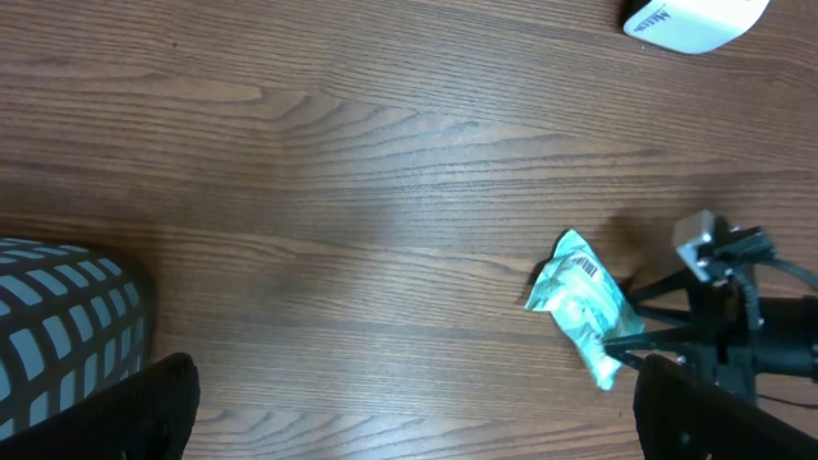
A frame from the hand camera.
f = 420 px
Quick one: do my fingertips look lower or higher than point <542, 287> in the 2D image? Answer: lower
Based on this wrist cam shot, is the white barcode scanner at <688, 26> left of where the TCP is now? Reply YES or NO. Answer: NO
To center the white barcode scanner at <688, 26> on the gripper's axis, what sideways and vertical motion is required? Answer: right: 23.0 cm, then up: 7.5 cm
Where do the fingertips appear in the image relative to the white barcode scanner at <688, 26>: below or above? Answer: below
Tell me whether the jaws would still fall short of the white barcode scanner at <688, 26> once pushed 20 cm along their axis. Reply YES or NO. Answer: YES
